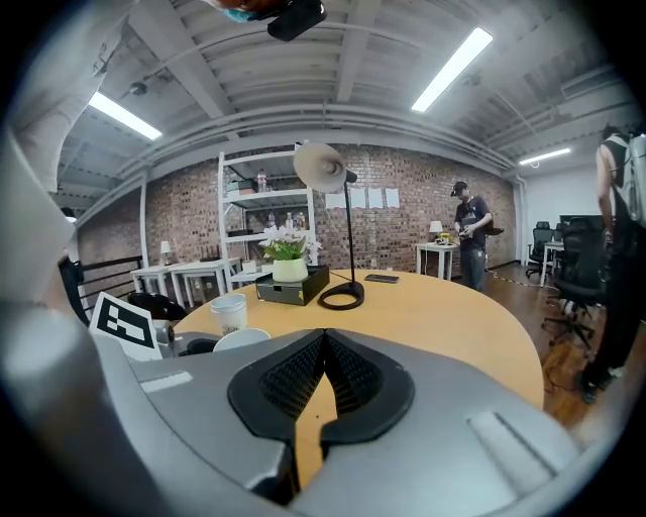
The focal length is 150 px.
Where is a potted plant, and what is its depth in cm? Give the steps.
Location: (284, 246)
Endpoints: (259, 244), (306, 265)
Size in pixels = sqrt((306 - 259)^2 + (265 - 244)^2) = 51 px
True size ≈ 17.7 cm
Distance = focal length * true size / size in pixels = 150 * 17.7 / 51 = 52.1 cm
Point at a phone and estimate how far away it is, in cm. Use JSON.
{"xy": [385, 279], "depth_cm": 65.0}
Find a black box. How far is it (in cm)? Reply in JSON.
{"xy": [299, 293], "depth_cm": 45.5}
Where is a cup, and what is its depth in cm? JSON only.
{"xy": [229, 309], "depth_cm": 25.5}
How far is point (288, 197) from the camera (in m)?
1.546
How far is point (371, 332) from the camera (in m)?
0.303
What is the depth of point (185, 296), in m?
1.993
